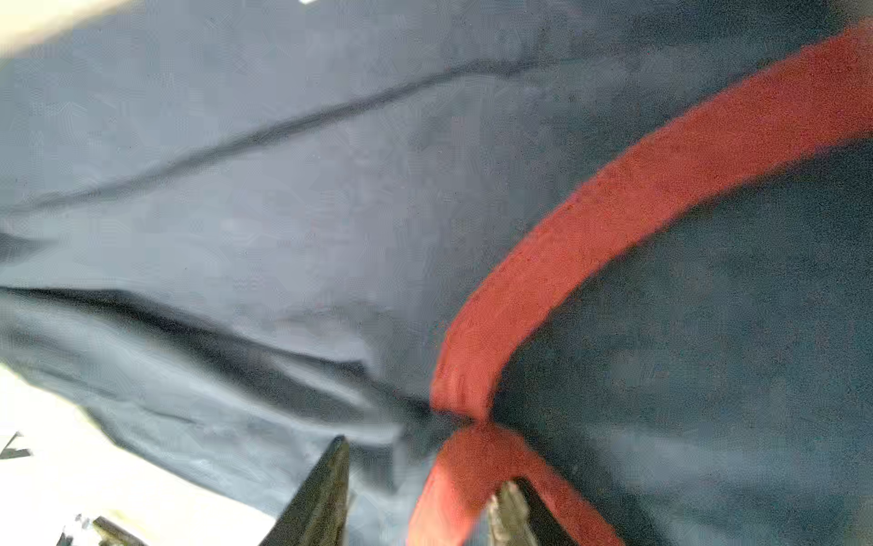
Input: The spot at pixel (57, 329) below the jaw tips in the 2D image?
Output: no
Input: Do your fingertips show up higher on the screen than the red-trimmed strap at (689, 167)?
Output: no
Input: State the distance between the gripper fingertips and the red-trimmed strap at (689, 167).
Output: 98 mm
